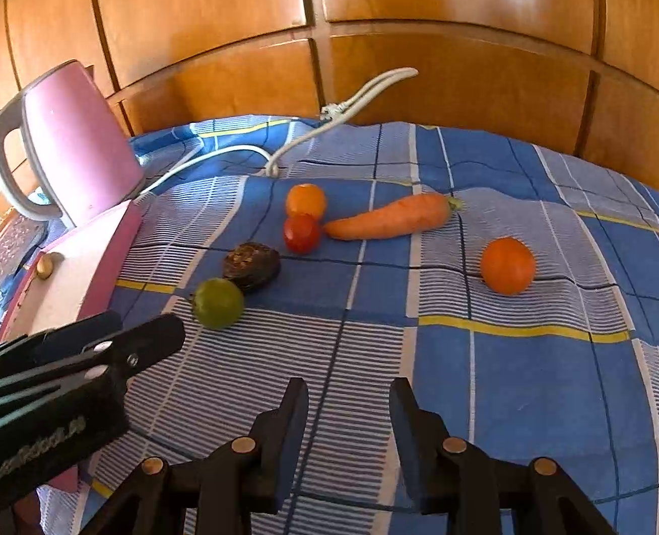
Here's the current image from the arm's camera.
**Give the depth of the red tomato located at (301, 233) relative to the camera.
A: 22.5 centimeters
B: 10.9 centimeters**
A: 22.5 centimeters

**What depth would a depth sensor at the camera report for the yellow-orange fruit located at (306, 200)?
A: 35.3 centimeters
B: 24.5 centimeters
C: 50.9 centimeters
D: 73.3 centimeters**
B: 24.5 centimeters

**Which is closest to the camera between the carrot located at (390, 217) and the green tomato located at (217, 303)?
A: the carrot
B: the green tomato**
B: the green tomato

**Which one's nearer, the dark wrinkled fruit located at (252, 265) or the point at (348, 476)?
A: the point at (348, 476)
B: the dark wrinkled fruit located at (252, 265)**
A: the point at (348, 476)

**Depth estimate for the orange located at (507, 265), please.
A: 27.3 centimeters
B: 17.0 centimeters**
B: 17.0 centimeters

